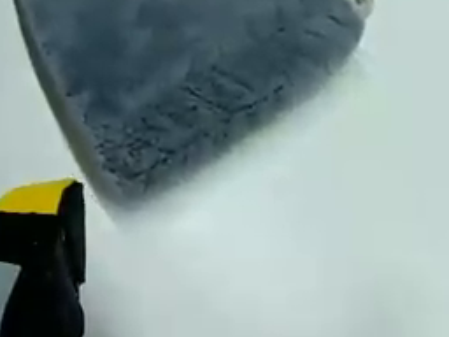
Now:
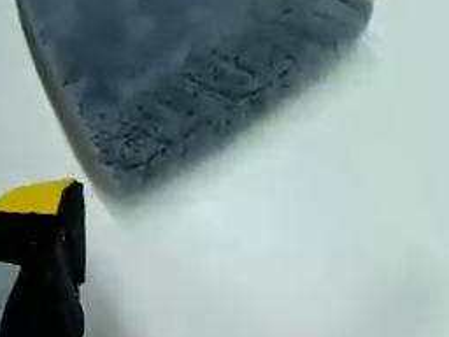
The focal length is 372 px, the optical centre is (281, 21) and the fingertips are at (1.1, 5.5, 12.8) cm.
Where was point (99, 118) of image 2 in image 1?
[103, 128]
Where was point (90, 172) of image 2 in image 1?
[91, 177]
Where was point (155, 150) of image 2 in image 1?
[156, 159]
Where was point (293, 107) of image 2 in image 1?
[286, 121]
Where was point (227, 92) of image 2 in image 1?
[224, 106]
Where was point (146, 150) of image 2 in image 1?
[148, 159]
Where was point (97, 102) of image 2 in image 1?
[100, 113]
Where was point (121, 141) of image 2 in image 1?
[125, 150]
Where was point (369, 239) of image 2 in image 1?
[359, 248]
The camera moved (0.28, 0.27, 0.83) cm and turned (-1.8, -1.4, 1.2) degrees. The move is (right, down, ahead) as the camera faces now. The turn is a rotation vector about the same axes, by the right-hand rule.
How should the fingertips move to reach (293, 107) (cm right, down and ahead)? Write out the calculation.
In image 1: (286, 121)
Lens distortion: small
Without the rotation = (286, 121) rotated by (1.8, 1.4, -1.2) degrees = (297, 108)
Shift in x = 297 - 293 = 4 px, too small to triangulate
Depth ≈ 19.8 cm
Right of the camera = (x - centre x) * depth / focal length = (293 - 281) * 19.8 / 372 = 0.6 cm
Down from the camera = (y - centre y) * depth / focal length = (107 - 21) * 19.8 / 372 = 4.6 cm
From the fingertips = (right, down, depth) - fingertips = (0.6, 4.6, 19.8) - (1.1, 5.5, 12.8) = (-0.5, -0.9, 7.0) cm
Between the fingers? no
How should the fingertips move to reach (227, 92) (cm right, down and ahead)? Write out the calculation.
In image 1: (224, 106)
Lens distortion: small
Without the rotation = (224, 106) rotated by (1.8, 1.4, -1.2) degrees = (235, 95)
Shift in x = 235 - 227 = 8 px, too small to triangulate
Depth ≈ 16.8 cm
Right of the camera = (x - centre x) * depth / focal length = (227 - 281) * 16.8 / 372 = -2.4 cm
Down from the camera = (y - centre y) * depth / focal length = (92 - 21) * 16.8 / 372 = 3.2 cm
From the fingertips = (right, down, depth) - fingertips = (-2.4, 3.2, 16.8) - (1.1, 5.5, 12.8) = (-3.5, -2.3, 4.0) cm
Between the fingers? no
